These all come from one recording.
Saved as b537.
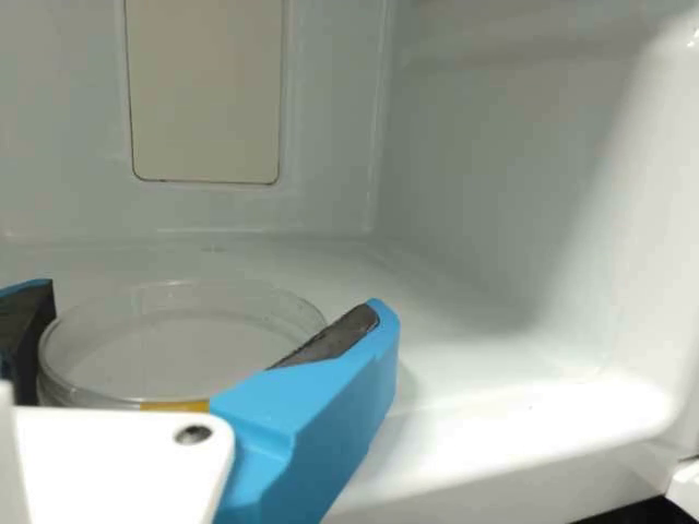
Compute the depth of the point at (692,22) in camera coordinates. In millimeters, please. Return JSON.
{"value_mm": 149}
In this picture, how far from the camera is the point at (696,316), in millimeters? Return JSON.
{"value_mm": 149}
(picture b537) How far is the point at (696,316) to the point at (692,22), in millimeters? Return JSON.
{"value_mm": 89}
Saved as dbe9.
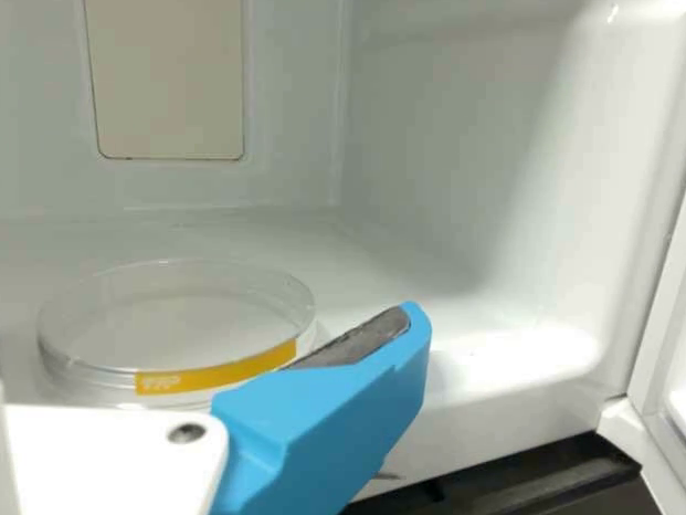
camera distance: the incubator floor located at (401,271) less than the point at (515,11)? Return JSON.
{"value": false}
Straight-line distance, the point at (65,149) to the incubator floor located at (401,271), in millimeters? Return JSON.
{"value_mm": 239}
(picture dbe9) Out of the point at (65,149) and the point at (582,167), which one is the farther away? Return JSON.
{"value": "point at (65,149)"}
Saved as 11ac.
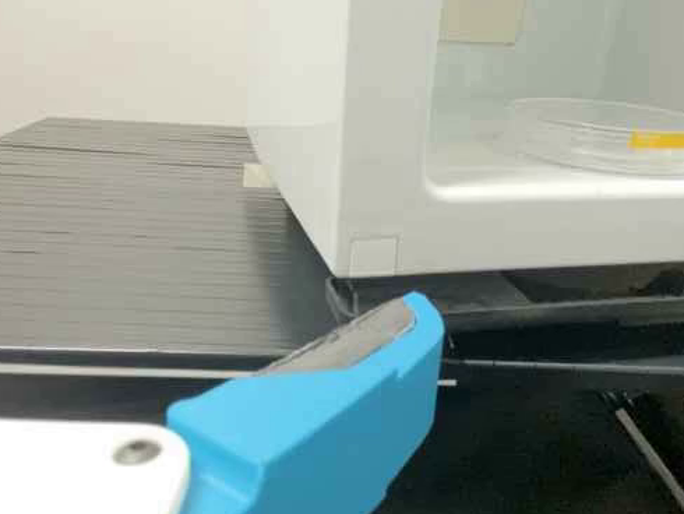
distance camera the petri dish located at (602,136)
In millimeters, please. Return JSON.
{"value_mm": 269}
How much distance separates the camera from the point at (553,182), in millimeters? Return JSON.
{"value_mm": 247}
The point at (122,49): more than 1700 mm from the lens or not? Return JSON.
{"value": false}
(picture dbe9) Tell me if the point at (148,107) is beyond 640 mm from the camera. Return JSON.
{"value": false}
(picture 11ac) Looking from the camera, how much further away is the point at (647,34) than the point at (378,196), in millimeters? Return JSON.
{"value_mm": 249}
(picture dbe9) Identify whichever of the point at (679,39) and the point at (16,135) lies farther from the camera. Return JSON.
{"value": "point at (16,135)"}
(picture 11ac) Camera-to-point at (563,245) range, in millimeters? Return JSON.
{"value_mm": 246}
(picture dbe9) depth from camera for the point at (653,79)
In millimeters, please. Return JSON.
{"value_mm": 166}
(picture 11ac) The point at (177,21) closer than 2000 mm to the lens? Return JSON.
{"value": true}
